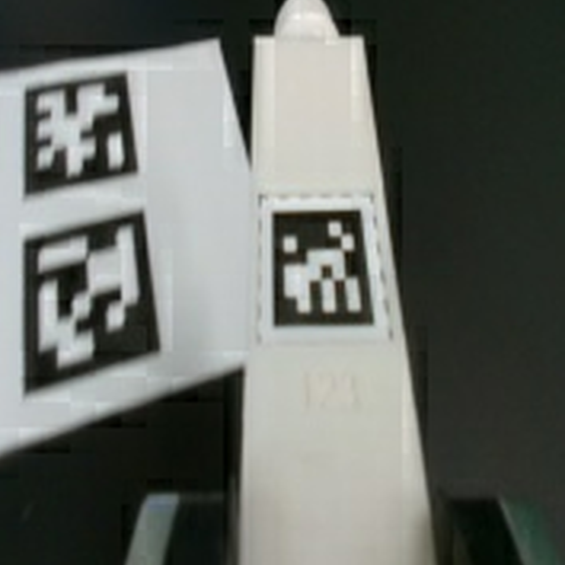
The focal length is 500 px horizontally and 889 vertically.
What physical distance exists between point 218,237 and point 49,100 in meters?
0.098

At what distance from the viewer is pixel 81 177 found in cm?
23.4

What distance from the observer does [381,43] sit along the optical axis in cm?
30.5

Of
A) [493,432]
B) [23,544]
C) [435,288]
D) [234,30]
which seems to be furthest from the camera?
[234,30]

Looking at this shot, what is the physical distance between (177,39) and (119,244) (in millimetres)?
94

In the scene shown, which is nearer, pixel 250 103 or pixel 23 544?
pixel 23 544

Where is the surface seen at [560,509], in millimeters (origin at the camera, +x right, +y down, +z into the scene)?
(105, 48, 188)

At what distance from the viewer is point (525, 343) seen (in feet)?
0.717

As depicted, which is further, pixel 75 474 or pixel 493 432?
pixel 493 432

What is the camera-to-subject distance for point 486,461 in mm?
193

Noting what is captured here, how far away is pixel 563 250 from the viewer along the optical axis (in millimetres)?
244

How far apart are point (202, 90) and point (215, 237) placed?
0.207 feet

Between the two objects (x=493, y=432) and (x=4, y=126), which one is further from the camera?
(x=4, y=126)

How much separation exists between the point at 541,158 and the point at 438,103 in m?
0.058

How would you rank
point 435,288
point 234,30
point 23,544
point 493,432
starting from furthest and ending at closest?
1. point 234,30
2. point 435,288
3. point 493,432
4. point 23,544

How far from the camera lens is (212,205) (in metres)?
0.235

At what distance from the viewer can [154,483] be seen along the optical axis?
178 millimetres

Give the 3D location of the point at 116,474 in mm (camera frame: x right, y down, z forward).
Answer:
(-57, 37, 178)

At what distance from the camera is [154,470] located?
0.180 meters

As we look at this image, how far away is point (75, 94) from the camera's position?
0.845 ft

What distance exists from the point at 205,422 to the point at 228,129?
0.101 metres

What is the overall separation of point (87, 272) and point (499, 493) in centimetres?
17.0

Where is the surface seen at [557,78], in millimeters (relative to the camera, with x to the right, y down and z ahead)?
(171, -72, 307)
